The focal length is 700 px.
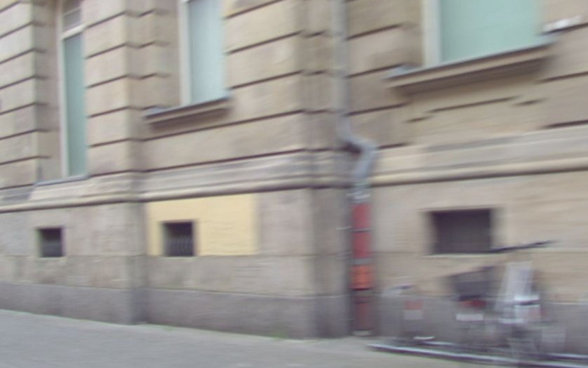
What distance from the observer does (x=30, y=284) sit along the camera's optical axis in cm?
1214

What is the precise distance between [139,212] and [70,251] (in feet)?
5.67

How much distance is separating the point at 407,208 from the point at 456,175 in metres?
0.75

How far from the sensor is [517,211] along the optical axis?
6960 mm

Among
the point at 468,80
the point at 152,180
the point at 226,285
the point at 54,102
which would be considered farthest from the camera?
the point at 54,102

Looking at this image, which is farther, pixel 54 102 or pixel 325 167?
pixel 54 102

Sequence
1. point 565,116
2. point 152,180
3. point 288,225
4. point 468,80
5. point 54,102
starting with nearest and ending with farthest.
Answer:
point 565,116 → point 468,80 → point 288,225 → point 152,180 → point 54,102

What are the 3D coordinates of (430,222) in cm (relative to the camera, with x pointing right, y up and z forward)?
(153, -42, 773)

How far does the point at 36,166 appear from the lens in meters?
12.6

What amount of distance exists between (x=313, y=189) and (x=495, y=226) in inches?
82.2

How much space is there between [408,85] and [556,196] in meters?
2.26

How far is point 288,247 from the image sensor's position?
828cm

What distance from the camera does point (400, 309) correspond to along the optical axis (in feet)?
25.8

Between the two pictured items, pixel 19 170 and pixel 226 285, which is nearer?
pixel 226 285

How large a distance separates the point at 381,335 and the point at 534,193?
244cm

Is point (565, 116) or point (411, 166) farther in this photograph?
point (411, 166)

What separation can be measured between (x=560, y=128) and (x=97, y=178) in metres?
7.09

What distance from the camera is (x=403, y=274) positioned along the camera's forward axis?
25.8ft

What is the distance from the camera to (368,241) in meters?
8.08

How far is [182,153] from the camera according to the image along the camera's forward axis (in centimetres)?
1014

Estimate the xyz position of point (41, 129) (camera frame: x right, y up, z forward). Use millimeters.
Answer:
(-4469, 919, 12719)

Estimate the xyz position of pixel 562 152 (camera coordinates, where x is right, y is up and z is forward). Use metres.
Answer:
(2.62, 0.30, 6.74)

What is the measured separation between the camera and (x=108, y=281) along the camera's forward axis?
10.4 m
